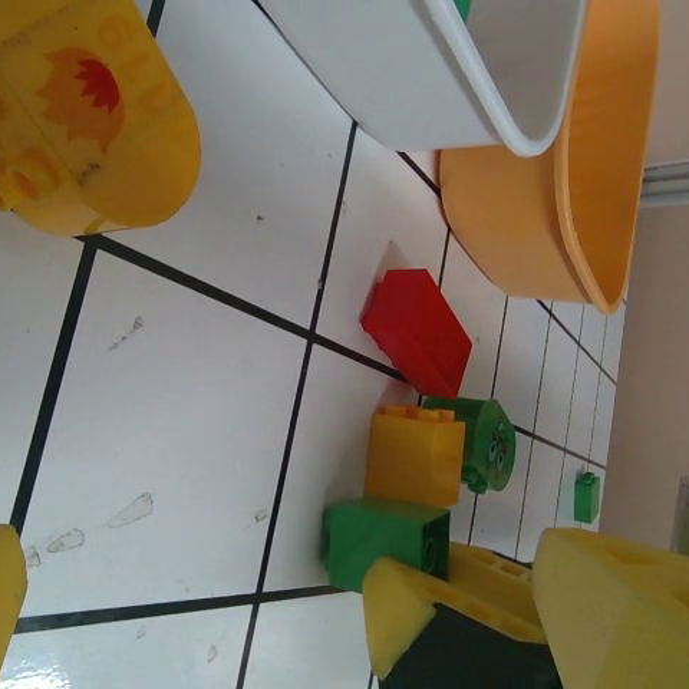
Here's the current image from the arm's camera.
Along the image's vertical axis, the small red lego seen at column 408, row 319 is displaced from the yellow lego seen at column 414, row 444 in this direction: up.
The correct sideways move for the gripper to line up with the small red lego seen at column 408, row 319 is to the right.
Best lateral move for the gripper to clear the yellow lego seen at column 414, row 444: left.
